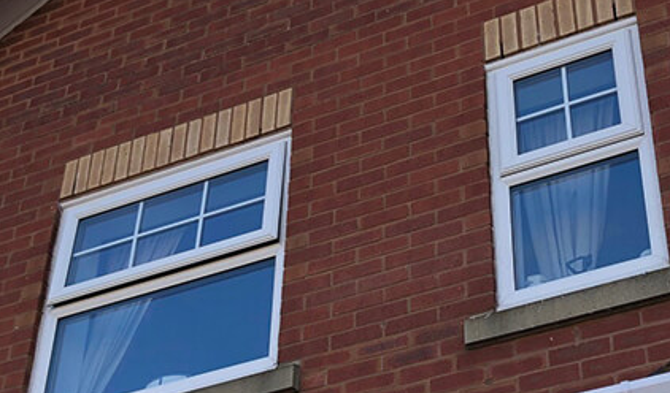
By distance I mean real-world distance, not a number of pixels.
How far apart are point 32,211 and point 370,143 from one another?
2.29 meters

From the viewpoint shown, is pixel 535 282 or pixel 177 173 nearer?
pixel 535 282

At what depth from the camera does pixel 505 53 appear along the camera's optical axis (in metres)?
7.07

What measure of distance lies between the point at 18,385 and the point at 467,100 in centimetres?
282

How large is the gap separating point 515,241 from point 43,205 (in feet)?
10.4

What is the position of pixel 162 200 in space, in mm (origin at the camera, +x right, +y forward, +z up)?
(-968, 7858, -24)

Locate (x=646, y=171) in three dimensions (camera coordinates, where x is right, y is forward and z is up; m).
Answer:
(1.44, 6.22, 0.11)

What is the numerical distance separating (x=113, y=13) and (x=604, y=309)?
15.0 ft

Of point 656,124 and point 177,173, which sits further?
point 177,173

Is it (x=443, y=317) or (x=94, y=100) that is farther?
(x=94, y=100)

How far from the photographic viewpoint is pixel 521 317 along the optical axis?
5940 millimetres

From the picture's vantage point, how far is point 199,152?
7803 millimetres

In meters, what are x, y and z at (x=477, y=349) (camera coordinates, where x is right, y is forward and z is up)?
(0.63, 6.04, -0.68)

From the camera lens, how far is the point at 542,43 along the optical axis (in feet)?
22.9

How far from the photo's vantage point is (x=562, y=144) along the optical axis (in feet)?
21.5

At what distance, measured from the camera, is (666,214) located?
5996 millimetres

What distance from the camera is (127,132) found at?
8314 millimetres

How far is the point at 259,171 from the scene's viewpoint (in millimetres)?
7605

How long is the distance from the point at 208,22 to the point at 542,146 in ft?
8.93

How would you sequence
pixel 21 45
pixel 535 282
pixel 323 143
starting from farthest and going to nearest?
pixel 21 45 → pixel 323 143 → pixel 535 282

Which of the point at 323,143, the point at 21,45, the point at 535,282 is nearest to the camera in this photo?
the point at 535,282

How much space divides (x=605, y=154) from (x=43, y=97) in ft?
13.4

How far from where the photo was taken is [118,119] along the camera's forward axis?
844 centimetres
